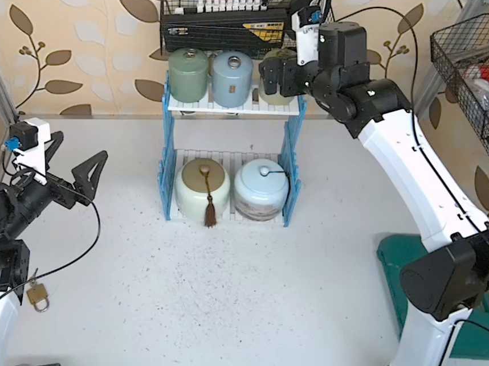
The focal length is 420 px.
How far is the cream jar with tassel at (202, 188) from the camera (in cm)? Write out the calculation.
Edges: (202, 157), (202, 220)
True size: about 14.4 cm
Size in pixels = 220 - 157 = 63 px
Distance from the camera = focal length * true size / size in pixels = 420 * 14.4 / 63 = 96.0 cm
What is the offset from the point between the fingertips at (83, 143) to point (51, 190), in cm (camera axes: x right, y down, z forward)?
-3.2, 7.3, -6.9
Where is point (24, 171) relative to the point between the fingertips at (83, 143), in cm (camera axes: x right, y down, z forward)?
-5.4, 4.3, -11.3
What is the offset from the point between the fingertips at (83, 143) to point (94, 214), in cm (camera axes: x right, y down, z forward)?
4.6, 10.1, -12.6
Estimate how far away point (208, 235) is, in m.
0.987
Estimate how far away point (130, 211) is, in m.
1.035
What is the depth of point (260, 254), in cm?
95.8
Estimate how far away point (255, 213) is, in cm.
94.2
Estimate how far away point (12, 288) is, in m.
0.524
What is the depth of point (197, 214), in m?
0.959
